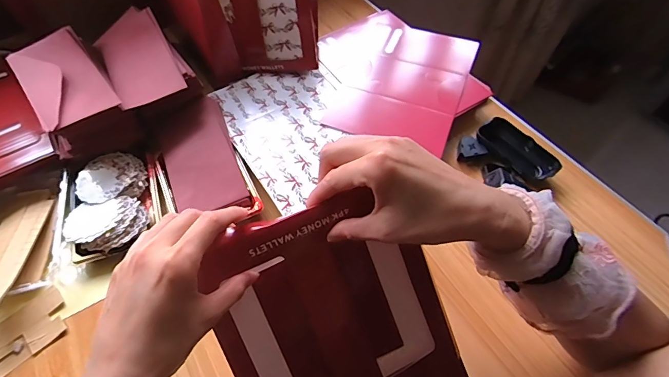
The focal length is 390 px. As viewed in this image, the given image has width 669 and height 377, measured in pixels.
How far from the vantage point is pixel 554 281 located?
33.2cm

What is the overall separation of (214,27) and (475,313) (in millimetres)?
499

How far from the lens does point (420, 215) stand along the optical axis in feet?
0.96

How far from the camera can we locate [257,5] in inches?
22.37

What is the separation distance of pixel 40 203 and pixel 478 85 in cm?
65.6

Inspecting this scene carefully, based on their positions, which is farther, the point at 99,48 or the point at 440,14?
the point at 440,14

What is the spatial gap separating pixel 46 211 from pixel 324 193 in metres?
0.42

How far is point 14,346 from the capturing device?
419mm

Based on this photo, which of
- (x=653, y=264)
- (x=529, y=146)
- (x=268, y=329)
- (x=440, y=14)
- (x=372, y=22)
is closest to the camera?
(x=268, y=329)

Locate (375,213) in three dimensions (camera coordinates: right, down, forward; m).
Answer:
(0.030, 0.019, 0.307)

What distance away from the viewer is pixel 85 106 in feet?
1.59

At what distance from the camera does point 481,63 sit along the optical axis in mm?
1588

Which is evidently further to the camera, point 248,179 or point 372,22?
point 372,22

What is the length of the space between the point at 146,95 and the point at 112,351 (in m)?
0.38

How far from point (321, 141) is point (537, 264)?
0.32 metres

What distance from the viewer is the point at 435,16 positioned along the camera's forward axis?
1.40 meters

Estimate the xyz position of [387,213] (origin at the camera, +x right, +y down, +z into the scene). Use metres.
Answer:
(0.038, 0.018, 0.300)

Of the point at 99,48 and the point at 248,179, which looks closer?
the point at 248,179

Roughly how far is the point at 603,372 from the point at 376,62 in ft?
1.60

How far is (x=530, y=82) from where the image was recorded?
1715mm

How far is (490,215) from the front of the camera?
0.955 feet

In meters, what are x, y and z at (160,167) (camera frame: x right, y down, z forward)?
(-0.247, -0.030, 0.537)

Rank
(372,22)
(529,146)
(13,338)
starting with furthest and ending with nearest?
(372,22), (529,146), (13,338)
